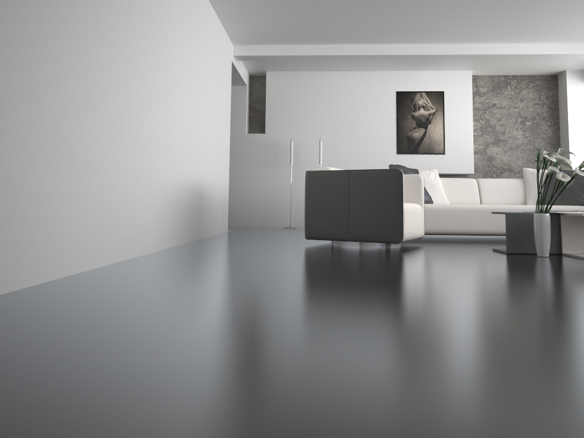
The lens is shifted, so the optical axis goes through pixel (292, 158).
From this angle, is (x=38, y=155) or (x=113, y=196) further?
(x=113, y=196)

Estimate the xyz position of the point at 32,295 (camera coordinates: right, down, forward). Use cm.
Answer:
(-98, 51, 189)

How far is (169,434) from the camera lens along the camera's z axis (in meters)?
0.76

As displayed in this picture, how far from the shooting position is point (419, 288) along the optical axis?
215 cm

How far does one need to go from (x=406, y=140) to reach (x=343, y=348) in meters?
6.90

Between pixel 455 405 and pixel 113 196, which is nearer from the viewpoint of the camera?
pixel 455 405

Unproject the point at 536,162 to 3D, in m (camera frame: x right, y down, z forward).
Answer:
(1.82, 0.03, 3.73)

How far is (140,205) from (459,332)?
7.98 feet

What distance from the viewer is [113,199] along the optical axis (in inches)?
114

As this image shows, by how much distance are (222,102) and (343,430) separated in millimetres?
5515

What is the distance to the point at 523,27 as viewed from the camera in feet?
19.7

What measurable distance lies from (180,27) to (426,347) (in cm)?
363

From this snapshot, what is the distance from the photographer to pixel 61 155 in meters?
2.32

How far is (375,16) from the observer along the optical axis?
572cm

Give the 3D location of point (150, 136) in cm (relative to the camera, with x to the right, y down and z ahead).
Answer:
(-99, -16, 353)

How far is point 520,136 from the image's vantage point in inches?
318

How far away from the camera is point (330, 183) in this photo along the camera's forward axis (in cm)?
440

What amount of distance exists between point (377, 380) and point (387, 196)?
10.5 feet

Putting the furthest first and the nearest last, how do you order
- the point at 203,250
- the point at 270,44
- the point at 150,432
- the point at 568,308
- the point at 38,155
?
1. the point at 270,44
2. the point at 203,250
3. the point at 38,155
4. the point at 568,308
5. the point at 150,432

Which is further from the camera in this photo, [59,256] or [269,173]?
[269,173]

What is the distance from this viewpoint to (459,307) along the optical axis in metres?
1.76

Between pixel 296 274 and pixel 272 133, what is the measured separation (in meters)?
5.55

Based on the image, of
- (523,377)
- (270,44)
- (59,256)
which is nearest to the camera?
(523,377)
